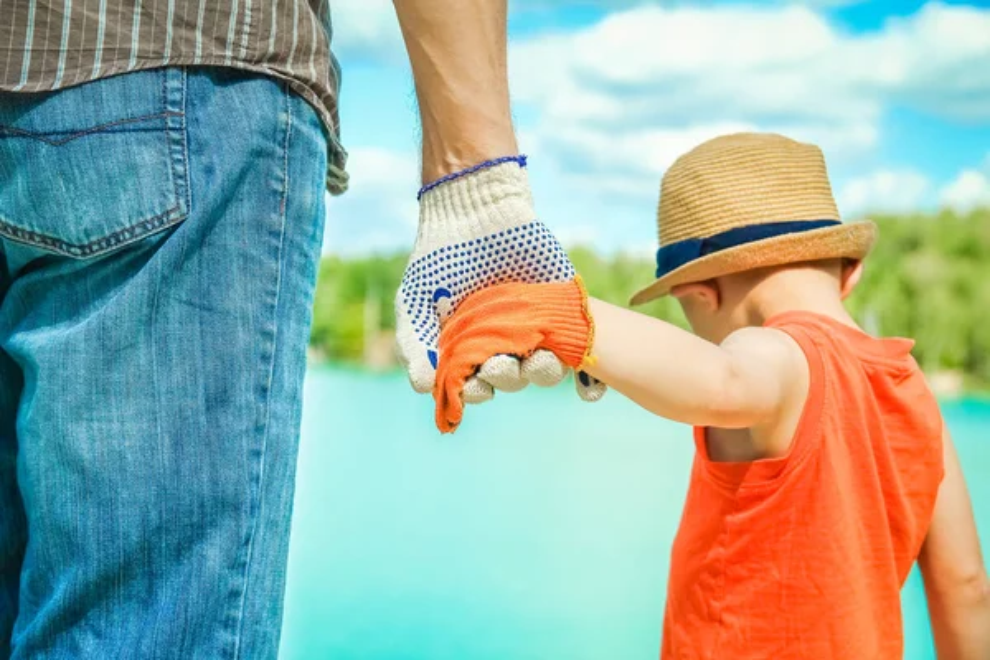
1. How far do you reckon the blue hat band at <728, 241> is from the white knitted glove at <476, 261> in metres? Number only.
0.51
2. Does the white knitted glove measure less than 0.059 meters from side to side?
no
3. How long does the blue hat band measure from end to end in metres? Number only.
0.18
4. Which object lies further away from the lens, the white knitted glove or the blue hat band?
blue hat band
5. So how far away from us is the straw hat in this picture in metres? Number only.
1.64
